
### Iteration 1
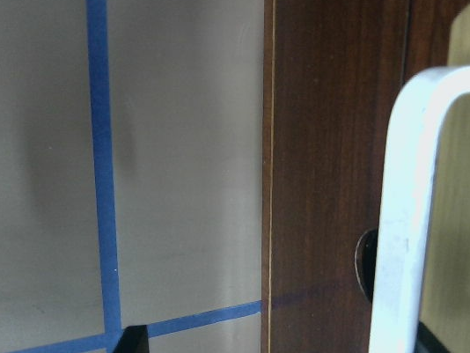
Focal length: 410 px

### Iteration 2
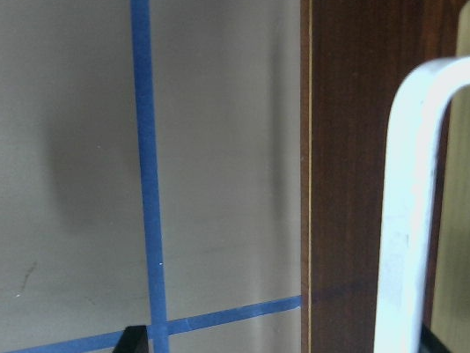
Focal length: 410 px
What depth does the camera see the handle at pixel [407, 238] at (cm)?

roughly 11.8 cm

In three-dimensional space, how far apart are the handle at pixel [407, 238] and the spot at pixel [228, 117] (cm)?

roughly 15.5 cm

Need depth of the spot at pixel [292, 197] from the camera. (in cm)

roughly 27.9 cm

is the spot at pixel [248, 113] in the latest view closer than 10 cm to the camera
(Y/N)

N

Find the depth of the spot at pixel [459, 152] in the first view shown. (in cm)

roughly 13.0 cm

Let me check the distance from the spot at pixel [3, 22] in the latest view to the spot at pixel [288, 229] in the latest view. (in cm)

roughly 20.6 cm

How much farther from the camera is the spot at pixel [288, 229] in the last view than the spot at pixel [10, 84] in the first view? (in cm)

7.7 cm

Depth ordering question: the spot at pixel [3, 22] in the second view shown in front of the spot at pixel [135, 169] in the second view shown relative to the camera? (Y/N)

Y

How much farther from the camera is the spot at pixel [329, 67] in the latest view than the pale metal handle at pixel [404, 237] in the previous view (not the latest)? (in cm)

11.2 cm

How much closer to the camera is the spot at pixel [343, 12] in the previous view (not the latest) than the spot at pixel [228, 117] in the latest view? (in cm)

6.7 cm

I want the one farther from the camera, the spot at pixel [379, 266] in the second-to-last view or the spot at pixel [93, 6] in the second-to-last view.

the spot at pixel [93, 6] in the second-to-last view

